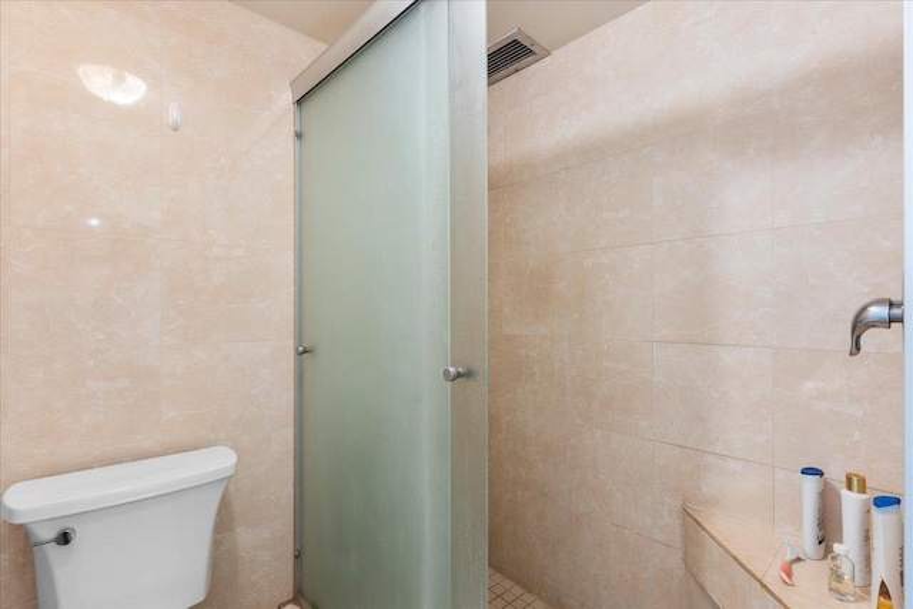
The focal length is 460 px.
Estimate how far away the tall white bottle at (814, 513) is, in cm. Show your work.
Edge pixels: (812, 466), (814, 560)
Actual size ≈ 22.4 cm
Size in the image = √((814 - 812)² + (560 - 466)²) = 94 px
Depth = focal length × actual size / size in the image = 460 × 22.4 / 94 = 109.6 cm
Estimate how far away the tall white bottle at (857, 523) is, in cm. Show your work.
Edge pixels: (855, 472), (857, 587)
Actual size ≈ 25.1 cm
Size in the image = √((857 - 855)² + (587 - 472)²) = 115 px
Depth = focal length × actual size / size in the image = 460 × 25.1 / 115 = 100.4 cm
